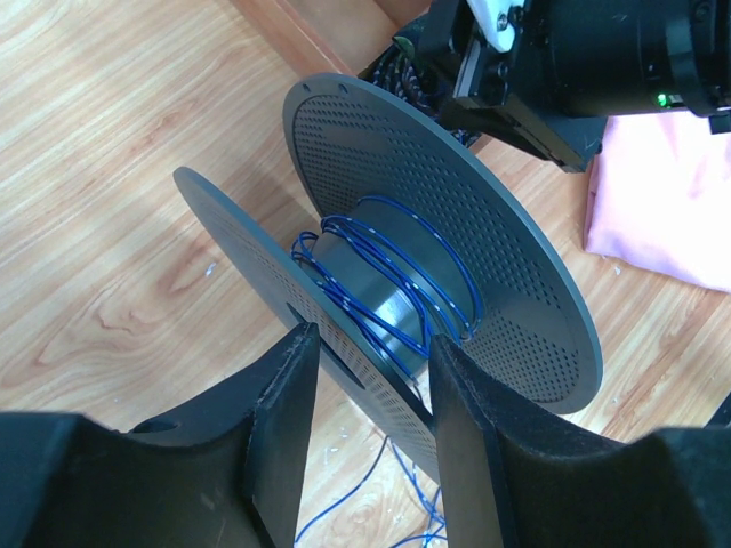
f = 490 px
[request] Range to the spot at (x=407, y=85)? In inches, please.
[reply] 11.8in
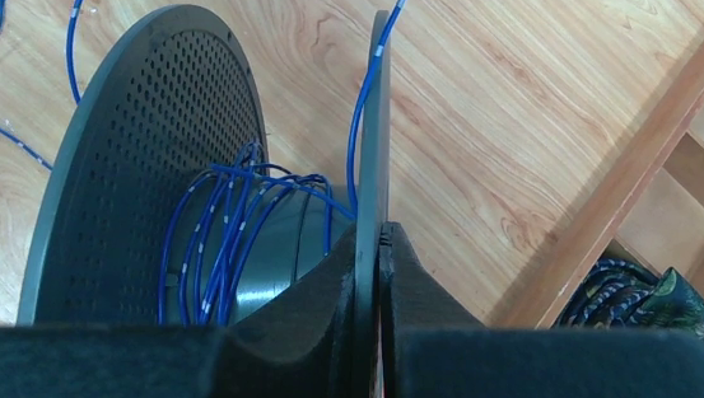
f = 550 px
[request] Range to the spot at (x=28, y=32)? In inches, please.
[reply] 12.4in
